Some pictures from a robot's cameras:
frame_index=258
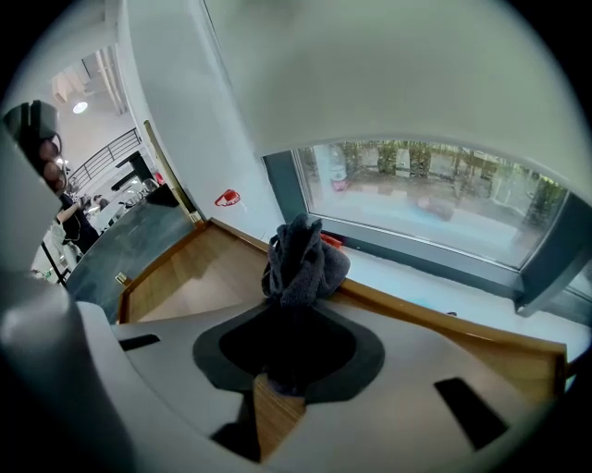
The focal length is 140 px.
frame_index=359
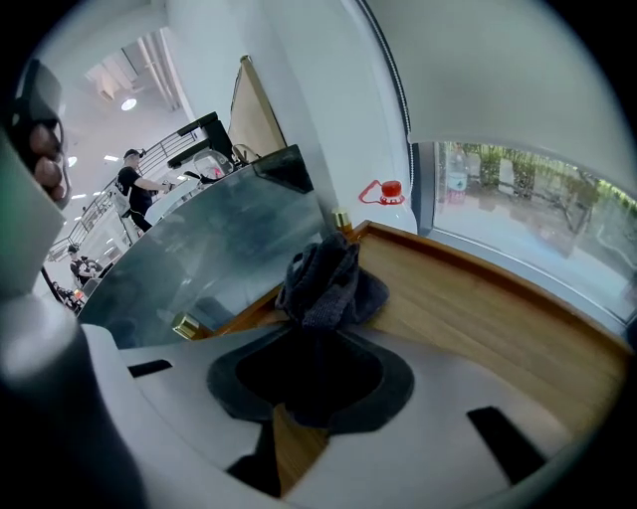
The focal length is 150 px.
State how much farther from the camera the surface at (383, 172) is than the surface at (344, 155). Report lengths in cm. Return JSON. {"result_cm": 5.8}
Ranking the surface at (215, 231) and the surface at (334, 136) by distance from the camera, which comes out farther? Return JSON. {"result": "surface at (334, 136)"}
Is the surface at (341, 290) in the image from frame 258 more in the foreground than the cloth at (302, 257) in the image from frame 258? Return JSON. {"result": false}
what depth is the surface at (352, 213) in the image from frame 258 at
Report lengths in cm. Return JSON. {"result_cm": 58.6}
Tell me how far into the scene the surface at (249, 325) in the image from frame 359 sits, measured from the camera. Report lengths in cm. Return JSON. {"result_cm": 14.4}
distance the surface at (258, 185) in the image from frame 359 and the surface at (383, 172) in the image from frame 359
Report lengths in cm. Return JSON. {"result_cm": 23.8}
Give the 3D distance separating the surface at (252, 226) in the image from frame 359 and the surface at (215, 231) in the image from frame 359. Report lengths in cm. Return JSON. {"result_cm": 4.2}
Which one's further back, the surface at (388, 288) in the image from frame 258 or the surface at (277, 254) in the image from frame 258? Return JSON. {"result": "surface at (388, 288) in the image from frame 258"}
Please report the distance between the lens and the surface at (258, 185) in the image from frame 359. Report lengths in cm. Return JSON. {"result_cm": 15.4}
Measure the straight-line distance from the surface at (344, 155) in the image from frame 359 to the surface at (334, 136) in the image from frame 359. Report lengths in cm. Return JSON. {"result_cm": 3.2}
